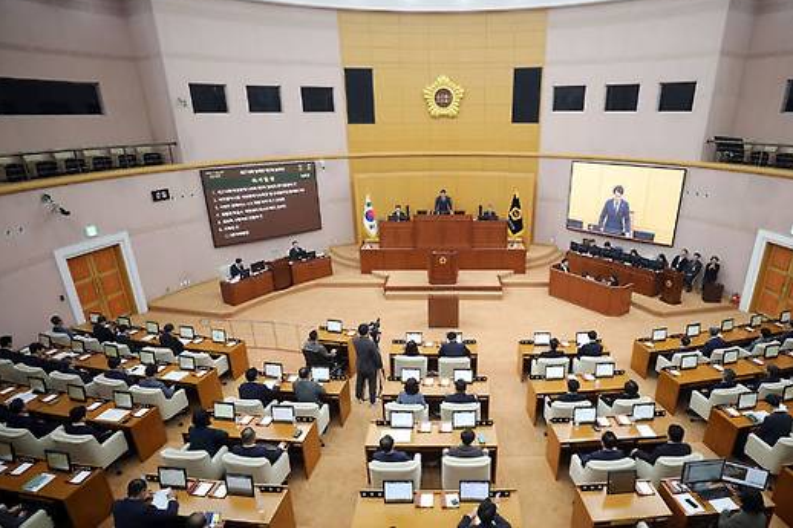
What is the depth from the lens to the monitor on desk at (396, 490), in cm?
560.5
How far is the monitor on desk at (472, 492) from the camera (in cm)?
565.2
